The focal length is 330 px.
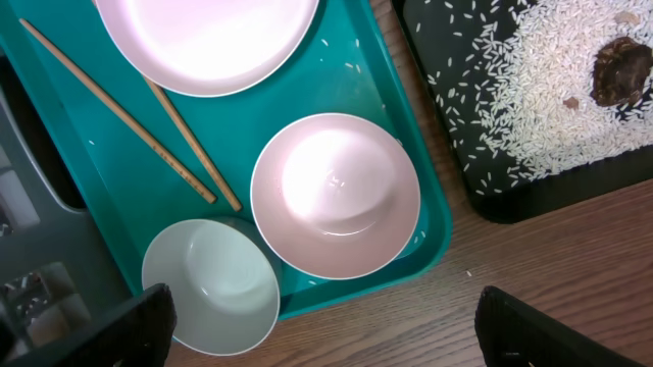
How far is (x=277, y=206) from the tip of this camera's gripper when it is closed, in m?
0.17

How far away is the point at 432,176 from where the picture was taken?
0.25 metres

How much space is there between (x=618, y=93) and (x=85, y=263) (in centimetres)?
45.2

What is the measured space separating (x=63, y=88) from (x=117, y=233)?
0.15 m

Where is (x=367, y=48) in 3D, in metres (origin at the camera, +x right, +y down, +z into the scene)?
(0.034, -0.102, 0.252)

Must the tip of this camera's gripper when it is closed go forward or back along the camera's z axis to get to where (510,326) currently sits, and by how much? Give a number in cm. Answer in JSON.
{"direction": "back", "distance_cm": 1.7}

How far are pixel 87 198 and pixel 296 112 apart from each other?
218 millimetres

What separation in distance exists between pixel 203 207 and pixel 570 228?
0.31 meters

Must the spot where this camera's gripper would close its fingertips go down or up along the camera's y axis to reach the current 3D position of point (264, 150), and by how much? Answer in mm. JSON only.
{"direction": "up", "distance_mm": 57}

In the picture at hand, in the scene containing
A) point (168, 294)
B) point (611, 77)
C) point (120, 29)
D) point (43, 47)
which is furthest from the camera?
point (43, 47)

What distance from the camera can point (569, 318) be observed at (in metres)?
0.27

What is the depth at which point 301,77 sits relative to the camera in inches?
10.52

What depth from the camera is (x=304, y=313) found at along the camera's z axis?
31.5cm

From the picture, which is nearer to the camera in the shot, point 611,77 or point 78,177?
point 611,77

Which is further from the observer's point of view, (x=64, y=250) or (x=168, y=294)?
(x=64, y=250)

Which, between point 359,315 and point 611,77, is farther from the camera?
point 359,315

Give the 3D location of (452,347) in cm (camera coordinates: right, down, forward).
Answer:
(11.5, 14.8, 29.4)

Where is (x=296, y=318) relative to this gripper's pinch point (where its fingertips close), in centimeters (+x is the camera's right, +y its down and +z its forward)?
(-2.6, 9.6, 22.3)

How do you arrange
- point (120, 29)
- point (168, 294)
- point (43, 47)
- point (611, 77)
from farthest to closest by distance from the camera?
point (43, 47) → point (120, 29) → point (611, 77) → point (168, 294)

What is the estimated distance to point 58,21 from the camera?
0.29 meters

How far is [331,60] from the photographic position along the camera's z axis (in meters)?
0.26

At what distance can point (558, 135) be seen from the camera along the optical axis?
0.24 meters

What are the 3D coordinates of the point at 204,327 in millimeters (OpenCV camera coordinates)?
(-107, 131, 297)

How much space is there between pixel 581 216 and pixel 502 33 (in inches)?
6.01

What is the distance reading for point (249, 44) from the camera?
0.877ft

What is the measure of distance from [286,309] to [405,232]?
136 mm

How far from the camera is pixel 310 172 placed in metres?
0.27
